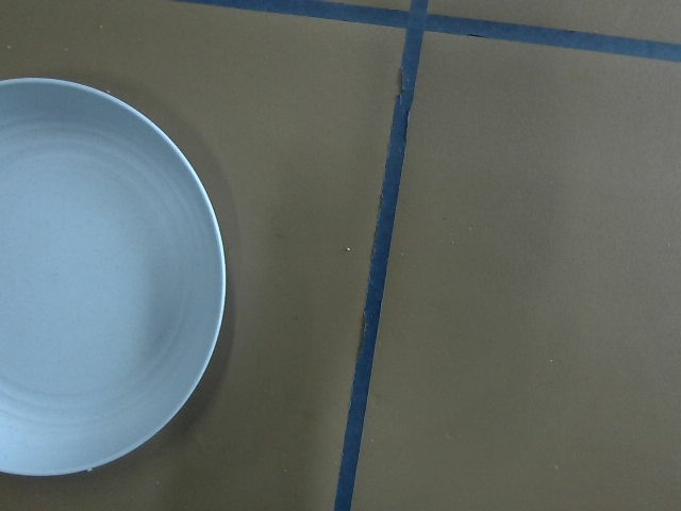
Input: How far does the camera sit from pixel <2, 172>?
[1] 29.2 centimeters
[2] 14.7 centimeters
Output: 1
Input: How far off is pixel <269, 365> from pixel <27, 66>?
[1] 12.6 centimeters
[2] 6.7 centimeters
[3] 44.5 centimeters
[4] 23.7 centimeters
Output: 4
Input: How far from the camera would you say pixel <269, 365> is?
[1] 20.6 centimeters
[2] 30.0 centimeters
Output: 2
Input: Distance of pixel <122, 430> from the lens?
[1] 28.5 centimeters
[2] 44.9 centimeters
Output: 1
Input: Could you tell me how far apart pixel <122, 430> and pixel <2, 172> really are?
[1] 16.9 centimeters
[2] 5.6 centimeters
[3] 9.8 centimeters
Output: 1
